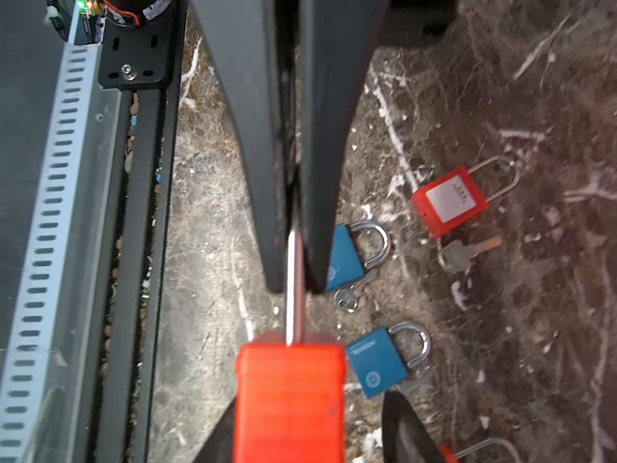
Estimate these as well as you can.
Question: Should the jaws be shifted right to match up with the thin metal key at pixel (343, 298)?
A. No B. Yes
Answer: B.

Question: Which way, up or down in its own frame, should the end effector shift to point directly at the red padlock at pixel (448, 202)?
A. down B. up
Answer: A.

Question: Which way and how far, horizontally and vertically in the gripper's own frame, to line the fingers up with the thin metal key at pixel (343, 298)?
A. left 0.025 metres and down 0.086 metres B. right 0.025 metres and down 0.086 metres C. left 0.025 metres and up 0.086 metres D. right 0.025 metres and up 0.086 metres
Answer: B.

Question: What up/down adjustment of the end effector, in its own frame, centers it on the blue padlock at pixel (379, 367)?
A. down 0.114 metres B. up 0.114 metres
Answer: A.

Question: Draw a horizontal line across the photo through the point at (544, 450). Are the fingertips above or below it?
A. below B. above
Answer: B.

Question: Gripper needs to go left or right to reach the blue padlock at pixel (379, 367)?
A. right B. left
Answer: A.

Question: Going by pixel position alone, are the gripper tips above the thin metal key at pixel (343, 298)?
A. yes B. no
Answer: B.

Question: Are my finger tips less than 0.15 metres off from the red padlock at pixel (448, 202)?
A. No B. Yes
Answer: A.

